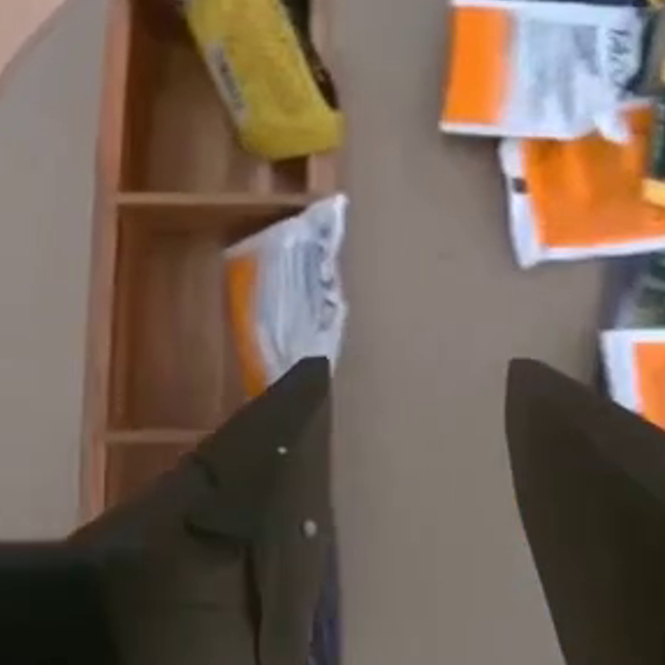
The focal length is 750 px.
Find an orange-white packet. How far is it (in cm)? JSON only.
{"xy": [582, 214], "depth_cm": 30.3}
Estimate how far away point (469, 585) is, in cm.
27.6
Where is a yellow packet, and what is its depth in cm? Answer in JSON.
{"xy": [242, 12], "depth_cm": 24.0}
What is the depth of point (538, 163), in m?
0.305
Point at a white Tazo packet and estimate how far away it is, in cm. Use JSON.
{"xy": [545, 56], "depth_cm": 30.7}
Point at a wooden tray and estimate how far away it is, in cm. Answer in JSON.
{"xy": [186, 177], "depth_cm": 29.3}
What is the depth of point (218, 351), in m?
0.281
